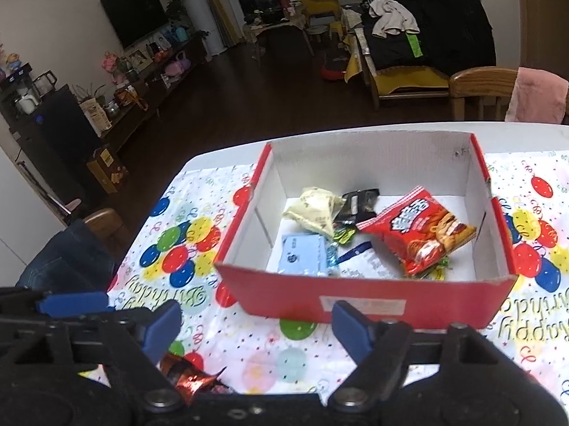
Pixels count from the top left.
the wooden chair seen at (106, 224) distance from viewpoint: 0.65 meters
